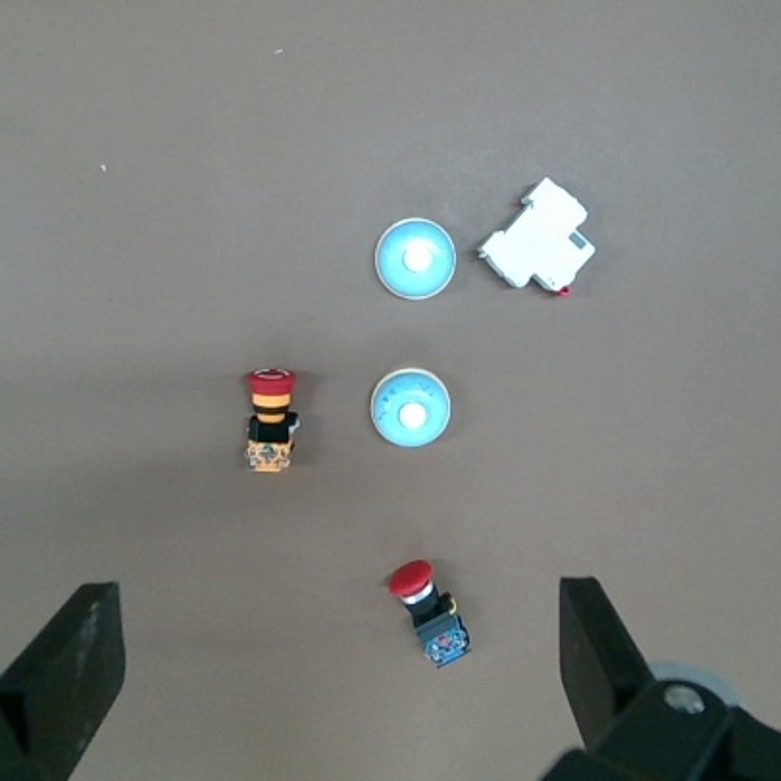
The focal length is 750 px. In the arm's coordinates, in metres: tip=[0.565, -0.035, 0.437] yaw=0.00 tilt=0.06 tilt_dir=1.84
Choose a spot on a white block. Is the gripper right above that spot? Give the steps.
White block: pixel (537, 235)
Where the gripper would land: (379, 362)
Offset right in the image ≈ 0.122 m
Offset up in the image ≈ 0.099 m
Image right, in the arm's axes = (cos(yaw), sin(yaw)) = (cos(0.00), sin(0.00)) = (1.000, 0.000)
Image up, in the arm's axes = (-sin(yaw), cos(yaw)) = (0.000, 1.000)
Move = offset right * image right + offset up * image up = 0.122 * (1.000, 0.000) + 0.099 * (0.000, 1.000) = (0.122, 0.099) m
New position = tip + move = (0.565, -0.035) + (0.122, 0.099) = (0.687, 0.064) m
Distance to move = sqrt(0.122^2 + 0.099^2) = 0.157 m
Lined up (within 0.02 m)? 0.157 >= 0.02, so no
